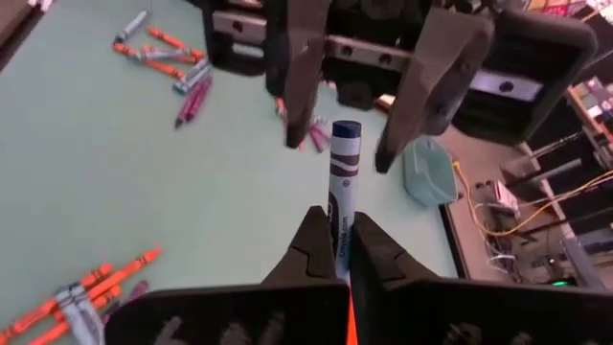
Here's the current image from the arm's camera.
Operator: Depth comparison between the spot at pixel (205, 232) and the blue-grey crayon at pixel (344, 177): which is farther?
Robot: The spot at pixel (205, 232) sits farther back.
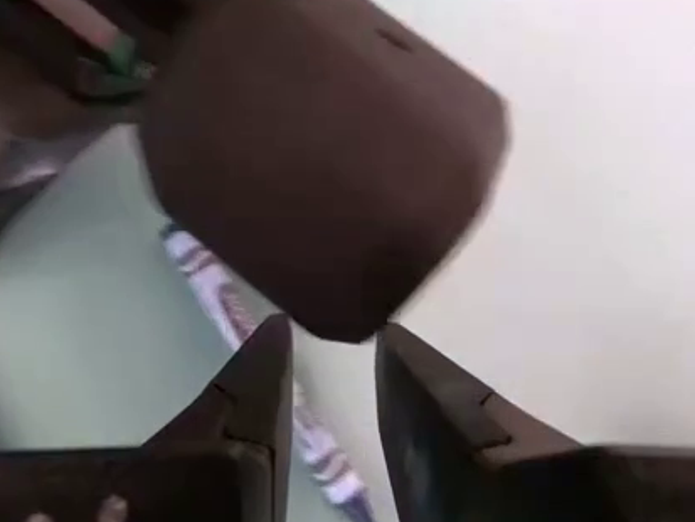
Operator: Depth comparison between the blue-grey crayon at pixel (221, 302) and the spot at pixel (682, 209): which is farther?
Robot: The spot at pixel (682, 209) sits farther back.
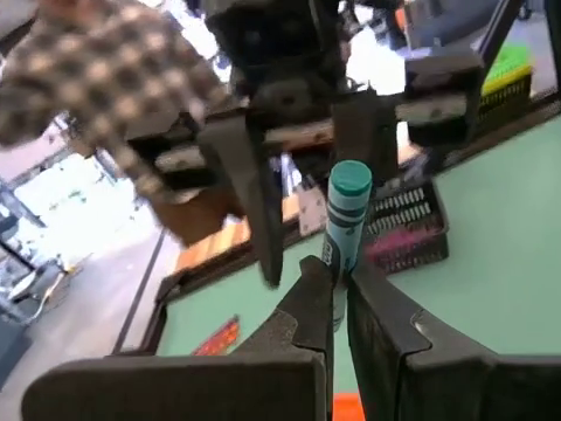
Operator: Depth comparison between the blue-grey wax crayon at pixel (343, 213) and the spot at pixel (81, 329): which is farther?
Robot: The spot at pixel (81, 329) sits farther back.
